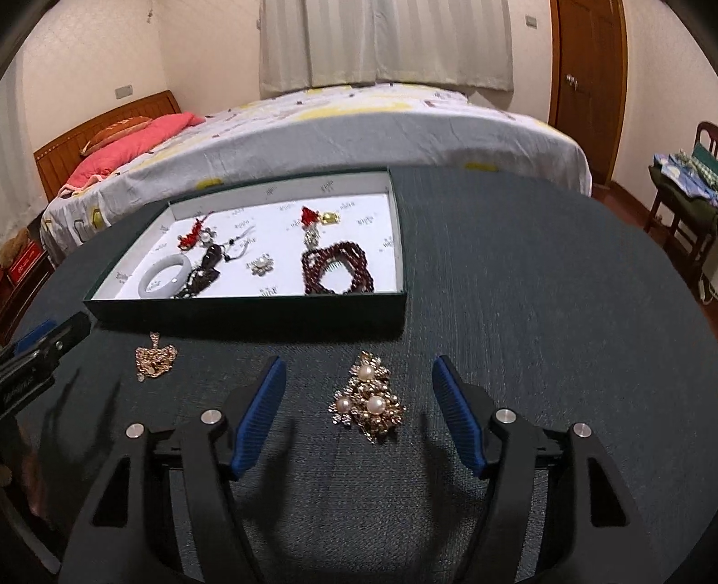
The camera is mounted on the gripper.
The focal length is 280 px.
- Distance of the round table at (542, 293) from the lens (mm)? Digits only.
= 197
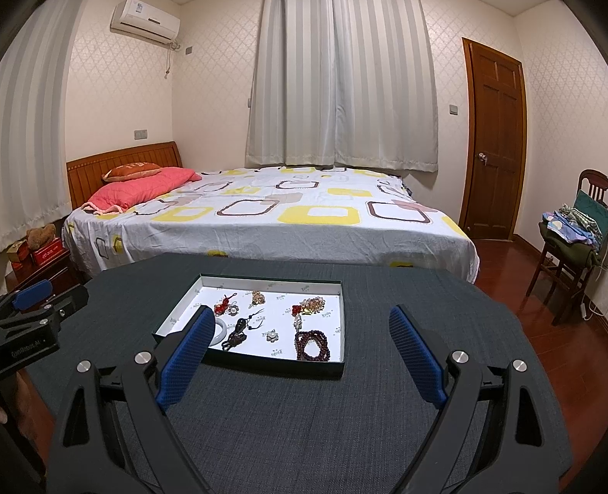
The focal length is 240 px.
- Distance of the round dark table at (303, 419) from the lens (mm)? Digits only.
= 251
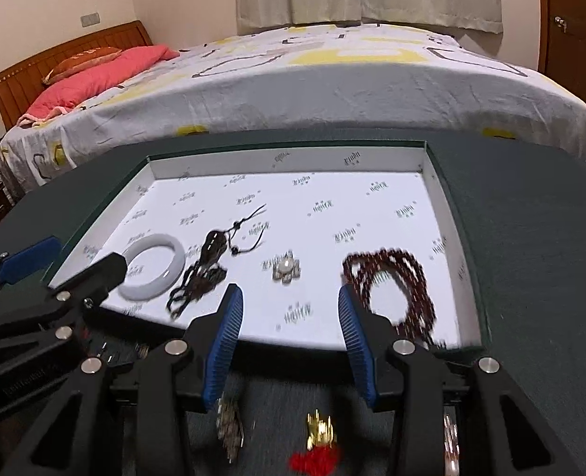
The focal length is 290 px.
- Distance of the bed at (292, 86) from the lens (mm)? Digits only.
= 448
